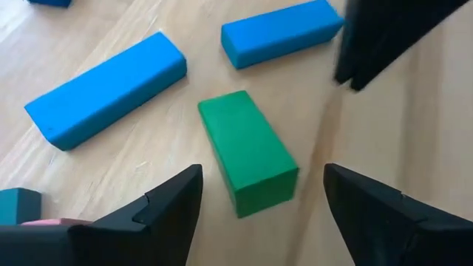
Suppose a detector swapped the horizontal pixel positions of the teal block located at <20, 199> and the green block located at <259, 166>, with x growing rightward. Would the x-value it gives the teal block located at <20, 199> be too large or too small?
too large
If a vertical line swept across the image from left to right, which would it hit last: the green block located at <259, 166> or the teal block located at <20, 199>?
the green block
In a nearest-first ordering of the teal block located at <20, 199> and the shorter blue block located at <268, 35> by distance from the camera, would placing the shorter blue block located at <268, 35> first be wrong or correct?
wrong
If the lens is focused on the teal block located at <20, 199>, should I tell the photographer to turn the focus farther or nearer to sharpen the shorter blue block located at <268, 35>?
farther
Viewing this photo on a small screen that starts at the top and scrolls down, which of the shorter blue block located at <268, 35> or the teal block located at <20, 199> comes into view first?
the shorter blue block
